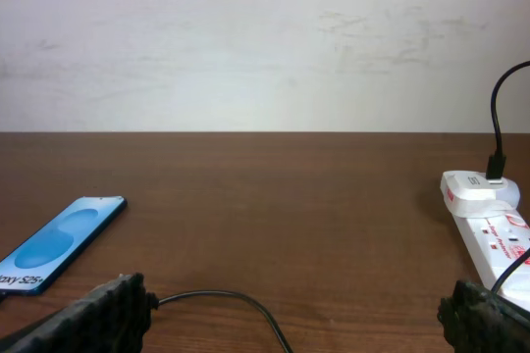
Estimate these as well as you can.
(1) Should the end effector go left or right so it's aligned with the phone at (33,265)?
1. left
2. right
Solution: 1
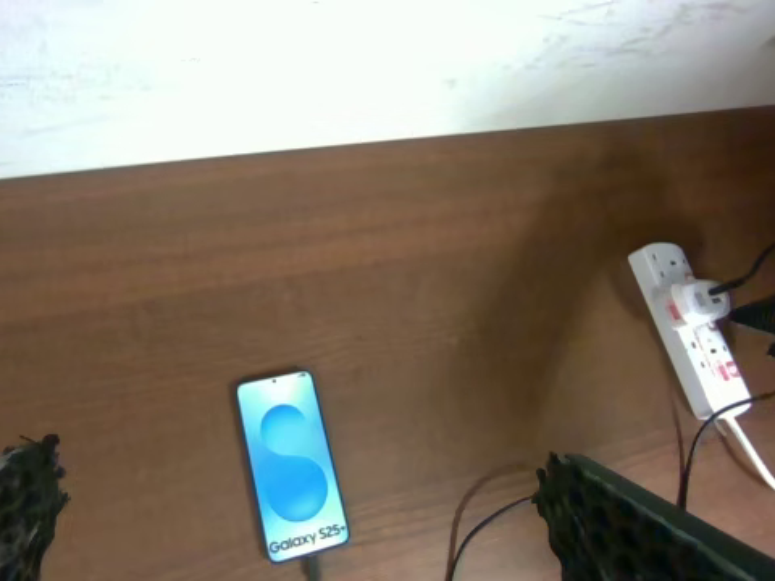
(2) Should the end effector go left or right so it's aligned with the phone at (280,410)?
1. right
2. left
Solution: 2
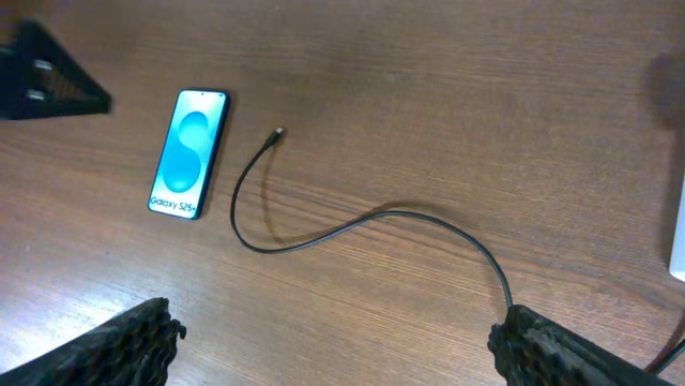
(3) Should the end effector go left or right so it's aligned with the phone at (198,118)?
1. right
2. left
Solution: 2
